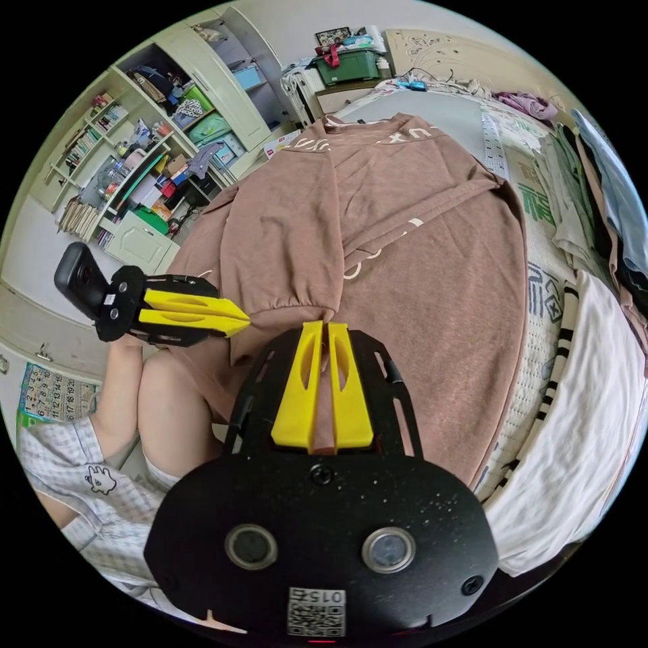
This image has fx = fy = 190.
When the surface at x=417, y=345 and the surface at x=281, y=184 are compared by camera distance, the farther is the surface at x=281, y=184.
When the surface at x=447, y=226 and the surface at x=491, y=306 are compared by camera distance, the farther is the surface at x=447, y=226.
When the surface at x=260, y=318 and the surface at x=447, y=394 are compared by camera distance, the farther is the surface at x=260, y=318.
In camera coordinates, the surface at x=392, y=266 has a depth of 0.199 meters.
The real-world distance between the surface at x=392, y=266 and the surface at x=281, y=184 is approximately 0.305 meters.
